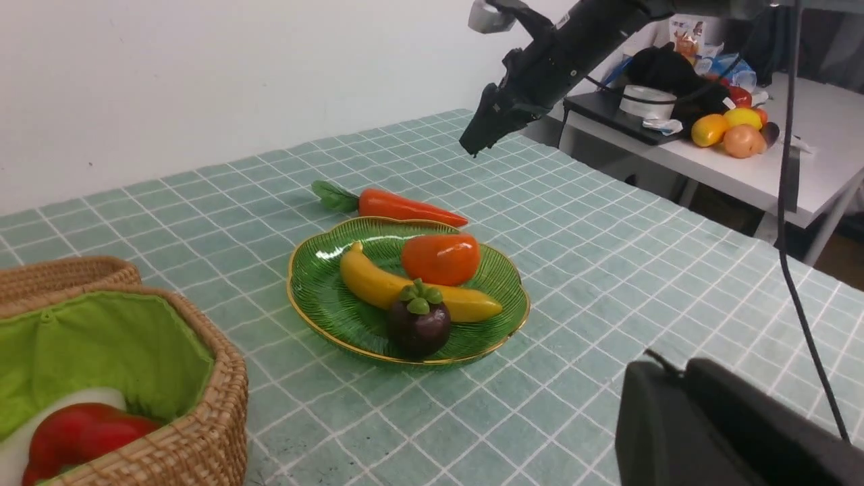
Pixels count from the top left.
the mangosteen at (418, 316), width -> 6.0cm.
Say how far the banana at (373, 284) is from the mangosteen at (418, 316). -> 8.1cm.
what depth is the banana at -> 60.5cm.
